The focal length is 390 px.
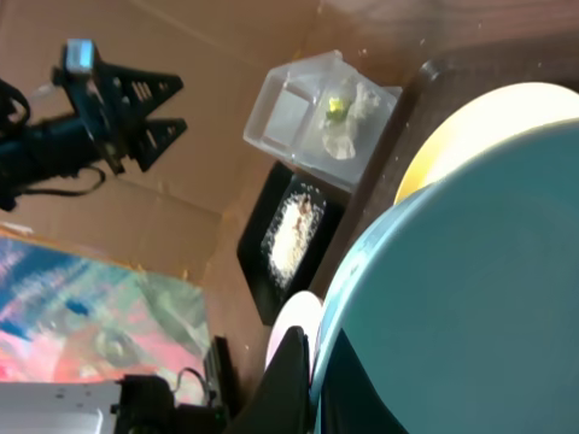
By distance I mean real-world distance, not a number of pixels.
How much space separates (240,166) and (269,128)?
13.03 inches

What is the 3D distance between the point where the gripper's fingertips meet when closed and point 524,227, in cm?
7.8

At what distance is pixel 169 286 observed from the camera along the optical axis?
108.9cm

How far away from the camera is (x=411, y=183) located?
1.200ft

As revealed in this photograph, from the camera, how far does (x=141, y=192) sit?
0.98 m

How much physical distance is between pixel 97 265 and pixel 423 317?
1.05 meters

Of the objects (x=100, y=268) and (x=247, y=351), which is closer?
(x=247, y=351)

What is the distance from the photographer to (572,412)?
129mm

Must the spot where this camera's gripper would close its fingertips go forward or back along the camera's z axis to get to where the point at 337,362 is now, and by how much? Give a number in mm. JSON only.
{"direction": "back", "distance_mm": 20}

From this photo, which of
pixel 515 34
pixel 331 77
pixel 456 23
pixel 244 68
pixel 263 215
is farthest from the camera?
pixel 244 68

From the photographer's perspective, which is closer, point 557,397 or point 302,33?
point 557,397

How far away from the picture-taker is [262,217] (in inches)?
28.17

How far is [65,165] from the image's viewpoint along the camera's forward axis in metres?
0.39

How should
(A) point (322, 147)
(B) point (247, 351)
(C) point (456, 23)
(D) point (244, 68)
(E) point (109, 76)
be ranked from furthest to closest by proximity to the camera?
(D) point (244, 68)
(B) point (247, 351)
(A) point (322, 147)
(C) point (456, 23)
(E) point (109, 76)

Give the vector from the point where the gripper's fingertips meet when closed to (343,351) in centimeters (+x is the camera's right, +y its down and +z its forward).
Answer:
(0.7, -0.7, -1.6)

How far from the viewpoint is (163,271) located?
3.492 ft

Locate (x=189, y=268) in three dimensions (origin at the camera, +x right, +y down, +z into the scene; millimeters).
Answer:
(-269, 139, 1079)

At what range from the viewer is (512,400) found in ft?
0.43

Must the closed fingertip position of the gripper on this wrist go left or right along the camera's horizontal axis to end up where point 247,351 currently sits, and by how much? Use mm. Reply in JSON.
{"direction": "left", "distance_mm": 70}

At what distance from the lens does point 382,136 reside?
44.8cm

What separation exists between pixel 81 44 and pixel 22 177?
0.495ft

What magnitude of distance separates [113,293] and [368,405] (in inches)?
43.89

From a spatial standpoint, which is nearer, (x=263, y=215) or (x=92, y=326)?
(x=263, y=215)

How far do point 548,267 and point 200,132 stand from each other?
932 mm

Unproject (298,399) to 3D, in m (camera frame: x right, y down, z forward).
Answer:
(0.002, 0.030, 0.064)

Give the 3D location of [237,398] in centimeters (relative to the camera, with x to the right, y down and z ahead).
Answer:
(-8.0, 27.8, 60.3)

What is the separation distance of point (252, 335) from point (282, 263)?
0.13 m
